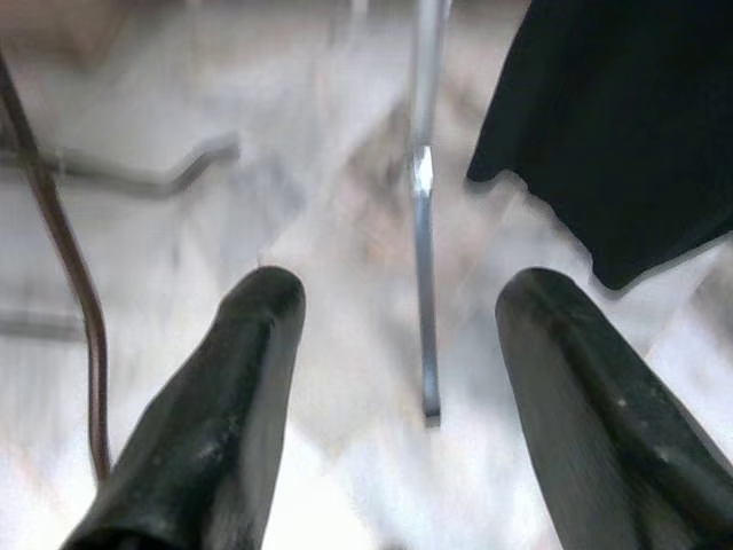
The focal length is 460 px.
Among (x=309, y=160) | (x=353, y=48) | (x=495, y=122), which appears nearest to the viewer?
(x=495, y=122)

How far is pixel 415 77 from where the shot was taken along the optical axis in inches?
13.35

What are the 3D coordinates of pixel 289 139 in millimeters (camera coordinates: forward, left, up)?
(912, 154, 275)

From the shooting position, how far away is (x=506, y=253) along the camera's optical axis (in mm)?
815

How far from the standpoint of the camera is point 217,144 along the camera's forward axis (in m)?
0.902

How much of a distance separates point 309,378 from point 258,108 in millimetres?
575

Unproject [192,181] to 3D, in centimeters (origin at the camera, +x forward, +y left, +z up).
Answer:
(86.2, 32.7, 18.1)

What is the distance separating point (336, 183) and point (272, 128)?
0.189 m

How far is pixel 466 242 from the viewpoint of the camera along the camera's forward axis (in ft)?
2.700

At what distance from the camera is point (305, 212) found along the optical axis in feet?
2.751

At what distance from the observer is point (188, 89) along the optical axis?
3.165ft

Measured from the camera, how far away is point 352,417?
681 millimetres

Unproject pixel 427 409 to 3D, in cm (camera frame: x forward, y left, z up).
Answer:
(68.3, -9.0, -19.5)

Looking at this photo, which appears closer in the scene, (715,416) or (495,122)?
(495,122)

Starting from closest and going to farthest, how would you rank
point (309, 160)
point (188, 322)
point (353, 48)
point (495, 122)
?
1. point (495, 122)
2. point (188, 322)
3. point (309, 160)
4. point (353, 48)

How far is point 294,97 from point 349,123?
0.133 meters

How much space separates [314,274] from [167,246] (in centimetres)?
26.4

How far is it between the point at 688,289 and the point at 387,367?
0.543 m

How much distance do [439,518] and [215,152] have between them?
29.14 inches

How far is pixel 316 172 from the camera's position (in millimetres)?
878

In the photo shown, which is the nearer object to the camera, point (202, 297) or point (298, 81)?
point (202, 297)

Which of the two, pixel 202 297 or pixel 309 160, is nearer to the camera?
pixel 202 297

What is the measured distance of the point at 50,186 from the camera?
530 millimetres
